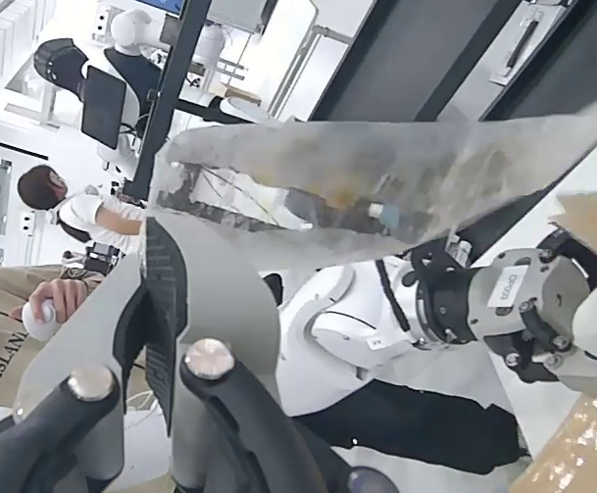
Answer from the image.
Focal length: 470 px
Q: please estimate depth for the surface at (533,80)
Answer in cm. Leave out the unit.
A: 92.6
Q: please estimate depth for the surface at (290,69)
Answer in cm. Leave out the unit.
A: 148.6
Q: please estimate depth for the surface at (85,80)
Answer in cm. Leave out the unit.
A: 125.2
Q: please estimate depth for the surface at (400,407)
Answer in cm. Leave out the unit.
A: 89.9
